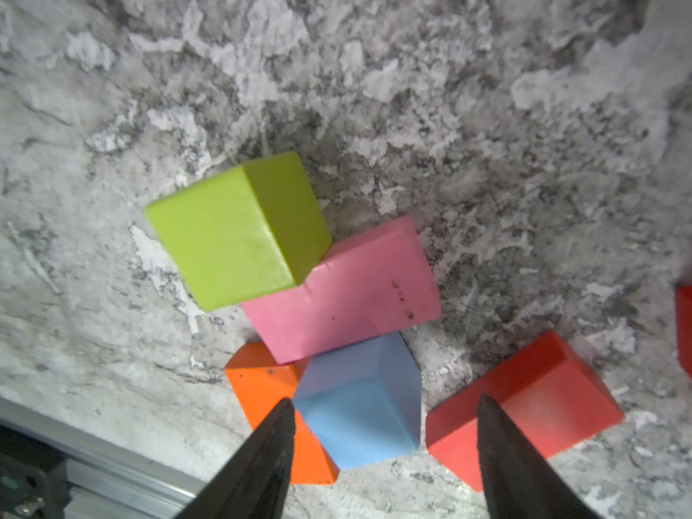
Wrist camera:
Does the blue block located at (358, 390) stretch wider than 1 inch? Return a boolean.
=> true
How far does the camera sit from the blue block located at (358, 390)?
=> 3.4 inches
